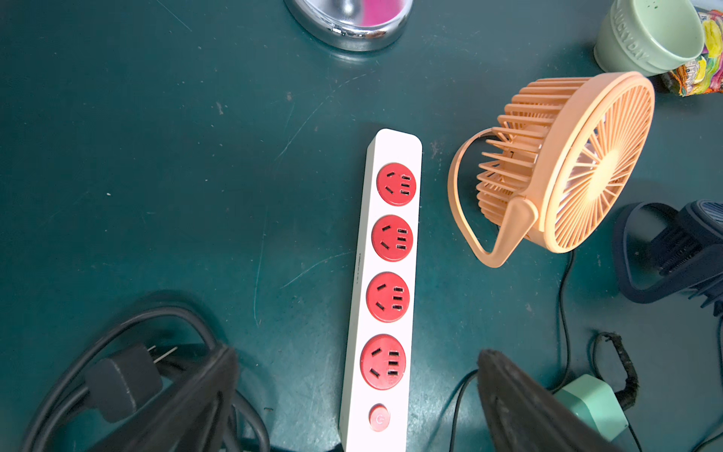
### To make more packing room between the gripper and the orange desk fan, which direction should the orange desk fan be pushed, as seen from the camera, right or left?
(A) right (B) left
A

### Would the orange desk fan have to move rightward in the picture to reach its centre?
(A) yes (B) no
B

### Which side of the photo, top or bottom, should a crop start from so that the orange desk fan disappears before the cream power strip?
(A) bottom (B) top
B

